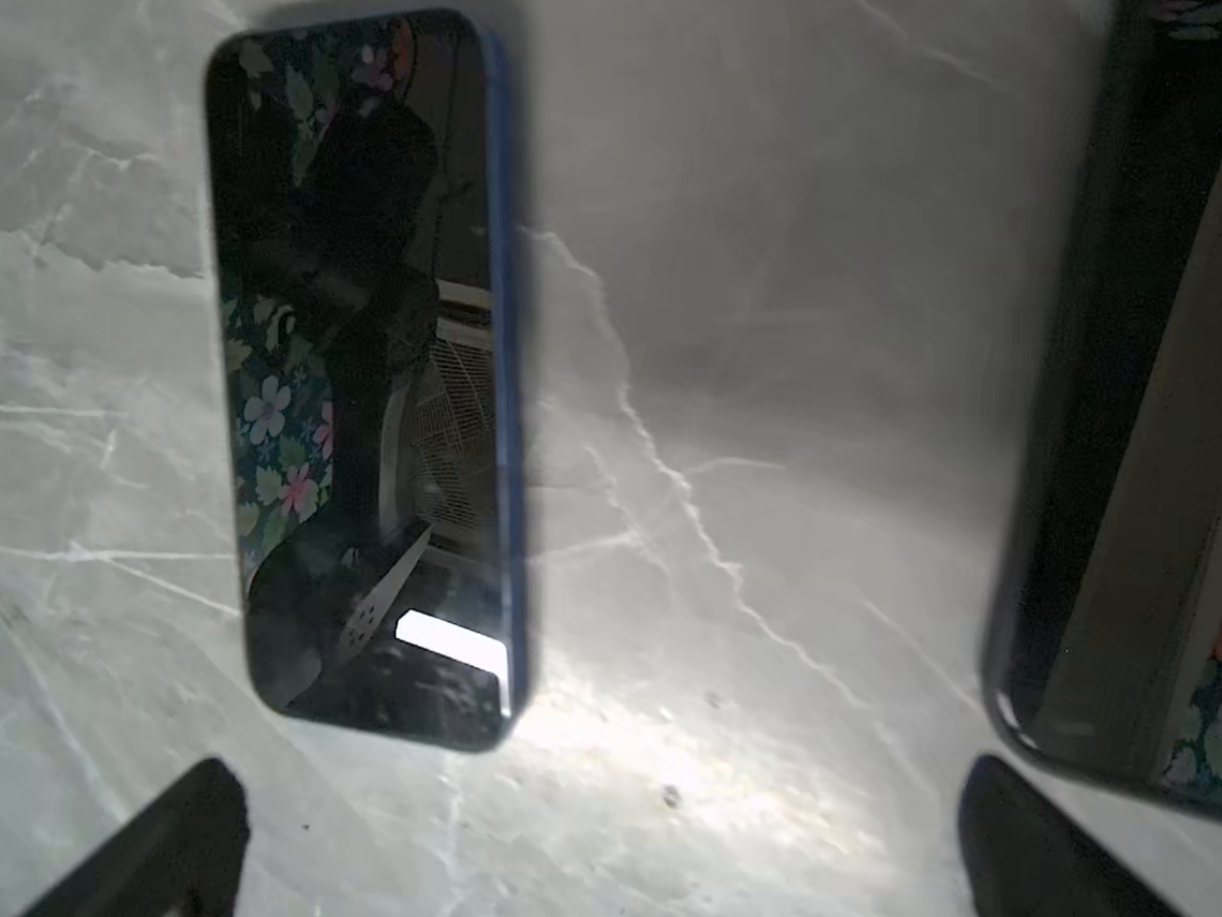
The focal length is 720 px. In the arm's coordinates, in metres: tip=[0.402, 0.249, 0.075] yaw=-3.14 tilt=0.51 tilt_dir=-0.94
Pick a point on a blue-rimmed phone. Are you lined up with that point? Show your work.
Blue-rimmed phone: at (364, 373)
Where the gripper would land: (669, 626)
Gap right in the image ≈ -0.064 m
Gap up in the image ≈ 0.049 m
Image right, in the arm's axes = (cos(yaw), sin(yaw)) = (cos(-3.14), sin(-3.14)) = (-1.000, -0.002)
Image up, in the arm's axes = (-sin(yaw), cos(yaw)) = (0.002, -1.000)
Move = gap right · image right + gap up · image up = -0.064 · (-1.000, -0.002) + 0.049 · (0.002, -1.000) = (0.064, -0.049) m
New position = tip + move = (0.402, 0.249) + (0.064, -0.049) = (0.466, 0.200) m
Distance to move = √(0.064² + (-0.049)²) = 0.081 m
Lined up (within 0.02 m)? 0.081 ≥ 0.02, so no
